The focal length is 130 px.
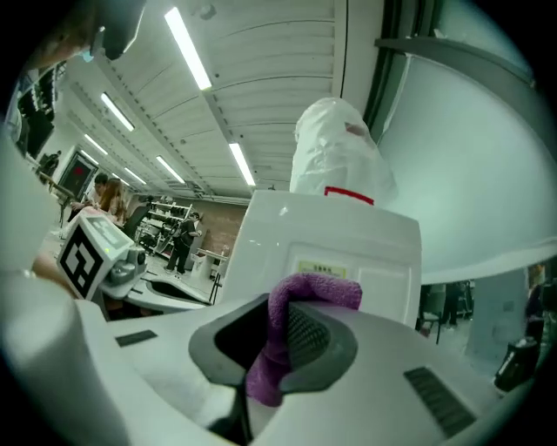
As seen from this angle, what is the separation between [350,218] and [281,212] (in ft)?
0.31

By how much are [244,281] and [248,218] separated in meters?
0.08

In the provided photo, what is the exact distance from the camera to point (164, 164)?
2726mm

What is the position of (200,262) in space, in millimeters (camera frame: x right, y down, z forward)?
(-2093, 937, 3191)

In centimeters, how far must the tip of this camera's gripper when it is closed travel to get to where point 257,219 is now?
9.7

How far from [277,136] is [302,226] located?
2.53 meters

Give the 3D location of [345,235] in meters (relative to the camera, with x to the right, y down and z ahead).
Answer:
(0.086, 0.010, 0.156)

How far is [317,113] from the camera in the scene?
318mm

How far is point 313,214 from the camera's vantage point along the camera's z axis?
6.73 inches

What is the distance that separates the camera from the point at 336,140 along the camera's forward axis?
0.836 ft

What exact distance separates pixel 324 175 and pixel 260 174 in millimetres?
3254

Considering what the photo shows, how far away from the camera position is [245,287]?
14.8 centimetres

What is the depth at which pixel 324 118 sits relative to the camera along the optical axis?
0.29 metres

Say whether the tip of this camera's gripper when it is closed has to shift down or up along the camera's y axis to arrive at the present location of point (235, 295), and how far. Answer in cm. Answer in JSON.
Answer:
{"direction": "down", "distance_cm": 2.9}

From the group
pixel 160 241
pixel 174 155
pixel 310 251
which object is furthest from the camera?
pixel 160 241

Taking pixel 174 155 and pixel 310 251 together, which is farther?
pixel 174 155

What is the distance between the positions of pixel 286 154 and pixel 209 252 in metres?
3.07

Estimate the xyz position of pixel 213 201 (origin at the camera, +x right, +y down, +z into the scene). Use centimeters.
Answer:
(-231.6, -93.5, 439.1)

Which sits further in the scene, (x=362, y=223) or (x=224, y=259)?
(x=224, y=259)

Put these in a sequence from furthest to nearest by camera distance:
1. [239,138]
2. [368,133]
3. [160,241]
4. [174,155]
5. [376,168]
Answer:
[160,241] → [174,155] → [239,138] → [368,133] → [376,168]

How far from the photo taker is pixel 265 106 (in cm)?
159.0

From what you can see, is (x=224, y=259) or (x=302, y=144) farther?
(x=224, y=259)

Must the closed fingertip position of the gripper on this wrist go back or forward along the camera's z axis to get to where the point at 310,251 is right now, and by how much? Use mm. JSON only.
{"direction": "forward", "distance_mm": 48}

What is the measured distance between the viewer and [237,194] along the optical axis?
4331 millimetres

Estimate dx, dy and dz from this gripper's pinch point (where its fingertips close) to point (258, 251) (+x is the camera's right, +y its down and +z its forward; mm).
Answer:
(-17, -24, 55)

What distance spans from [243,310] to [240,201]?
4229mm

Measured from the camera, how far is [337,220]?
0.539 ft
